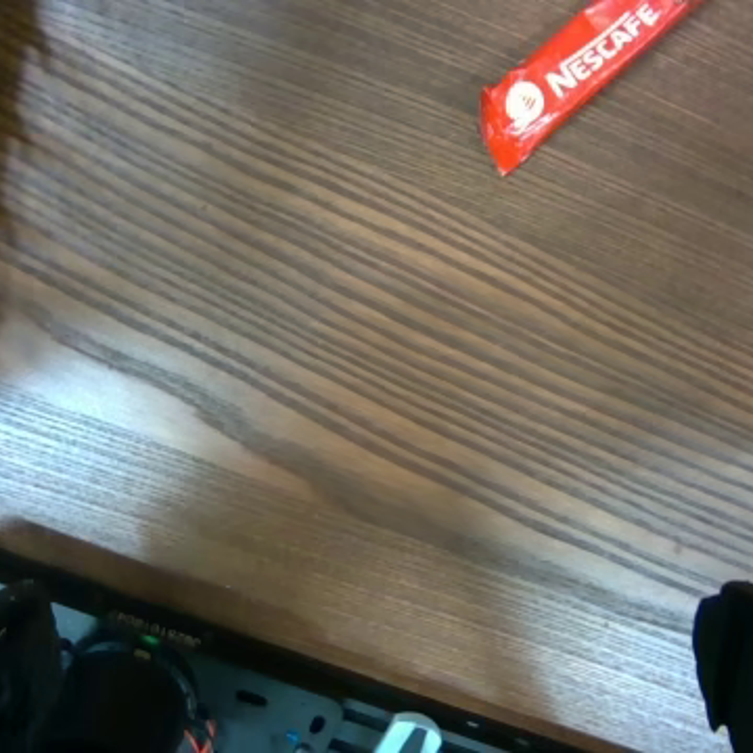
How distant is the red Nescafe stick sachet from the gripper fingertips? Answer: 25.2 cm
